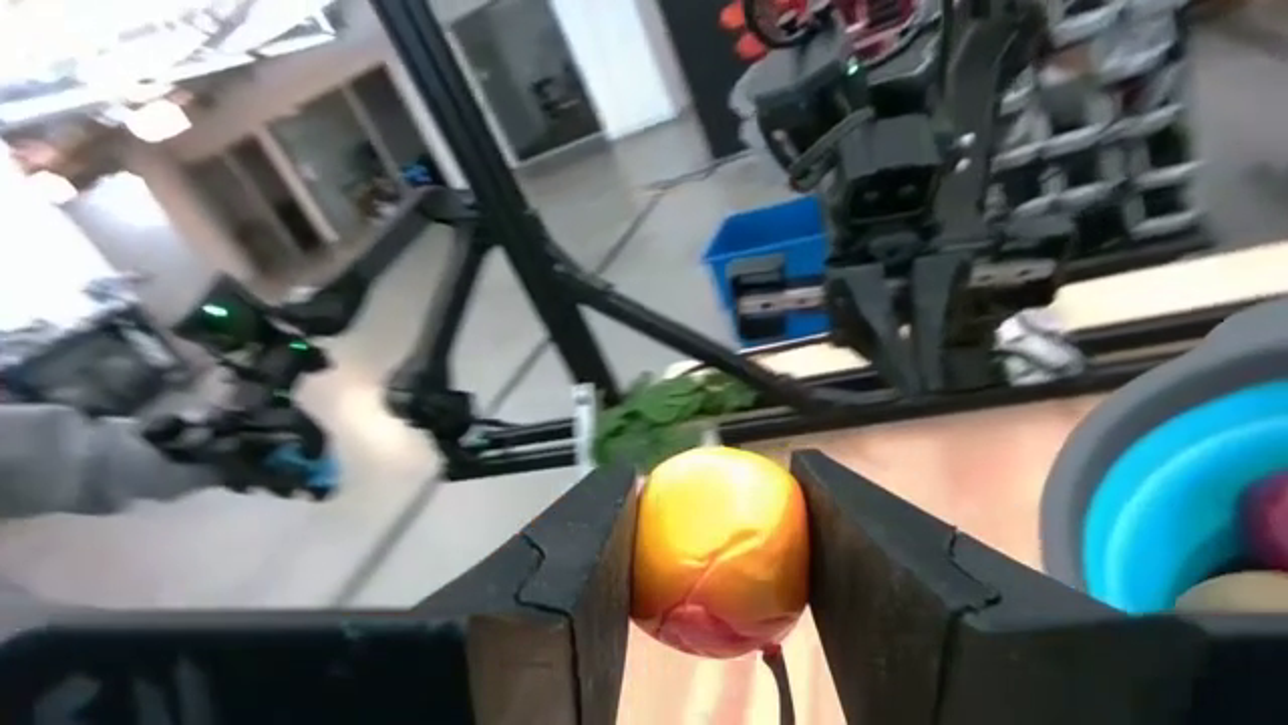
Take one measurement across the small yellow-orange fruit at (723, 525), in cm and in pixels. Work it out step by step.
Actual size ≈ 3.0 cm
Opposite edges: (715, 658), (729, 447)
Apparent size = √((729 − 715)² + (658 − 447)²) = 211 px
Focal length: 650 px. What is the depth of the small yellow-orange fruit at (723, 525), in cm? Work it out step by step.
Distance from the camera = focal length × actual size / apparent size = 650 × 3.0 / 211 = 9.2 cm
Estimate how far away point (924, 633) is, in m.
0.063
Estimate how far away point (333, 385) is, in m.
4.274
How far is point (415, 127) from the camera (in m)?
5.571
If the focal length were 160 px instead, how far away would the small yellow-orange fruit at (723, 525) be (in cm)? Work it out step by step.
Distance from the camera = focal length × actual size / apparent size = 160 × 3.0 / 211 = 2.3 cm
